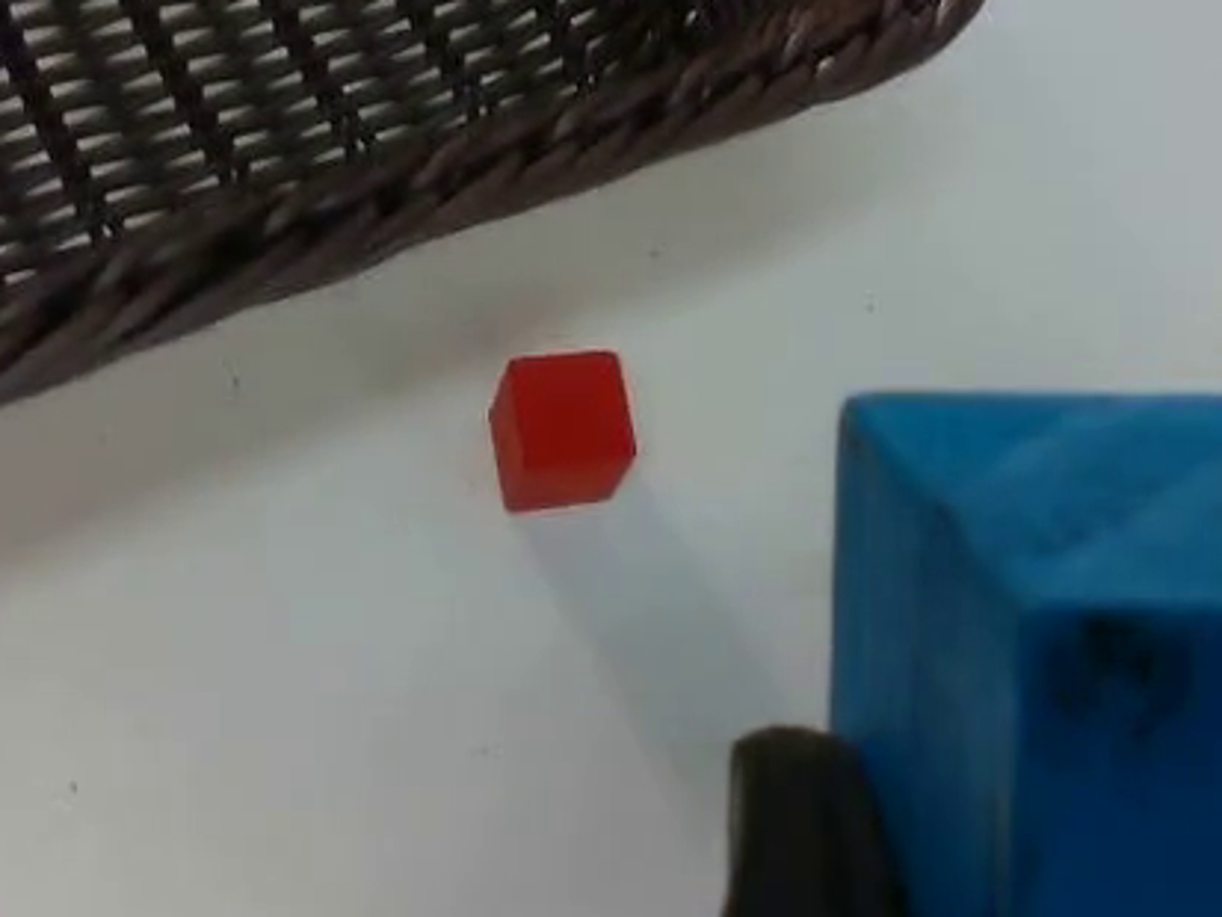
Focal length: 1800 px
Let's figure out how wide the red block located at (560,409) is. (Unit: millimetres)
36
From where this photo was taken, how far away is the red block located at (560,409)? (Unit: millimetres)
427
